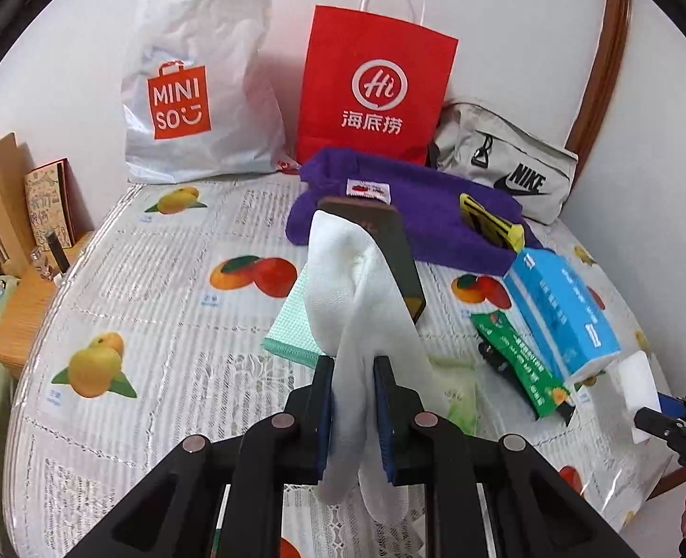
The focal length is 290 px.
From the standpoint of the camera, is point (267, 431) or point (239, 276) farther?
point (239, 276)

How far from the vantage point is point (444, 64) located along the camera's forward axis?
34.5cm

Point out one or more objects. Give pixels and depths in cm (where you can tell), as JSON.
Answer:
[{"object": "white MINISO bag", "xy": [192, 95], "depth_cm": 26.1}, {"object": "white glove", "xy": [356, 302], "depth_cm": 10.9}, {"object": "purple towel", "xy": [414, 218]}, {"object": "mint cloth", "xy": [290, 326], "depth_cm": 15.5}, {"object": "red paper bag", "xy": [376, 89], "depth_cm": 37.2}]

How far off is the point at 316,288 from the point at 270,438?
5.8 cm

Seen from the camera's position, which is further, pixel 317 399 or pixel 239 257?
pixel 239 257

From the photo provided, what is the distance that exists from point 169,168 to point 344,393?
1.312ft

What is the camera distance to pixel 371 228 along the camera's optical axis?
0.779 ft

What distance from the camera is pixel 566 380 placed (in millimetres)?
210

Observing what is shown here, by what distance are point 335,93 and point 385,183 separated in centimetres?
16.5

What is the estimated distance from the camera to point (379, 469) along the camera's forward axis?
0.100 m

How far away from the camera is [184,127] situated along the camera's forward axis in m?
0.290

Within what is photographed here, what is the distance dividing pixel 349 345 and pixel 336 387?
17 mm

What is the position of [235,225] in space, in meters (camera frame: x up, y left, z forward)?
(0.061, 0.123, 0.312)

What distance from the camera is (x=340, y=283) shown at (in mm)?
110

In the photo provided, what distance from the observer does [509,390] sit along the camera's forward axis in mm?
214

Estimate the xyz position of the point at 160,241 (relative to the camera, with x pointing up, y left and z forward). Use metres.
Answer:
(0.044, 0.204, 0.277)

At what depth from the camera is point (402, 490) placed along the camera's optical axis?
10.2 centimetres

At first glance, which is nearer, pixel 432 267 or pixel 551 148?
pixel 432 267
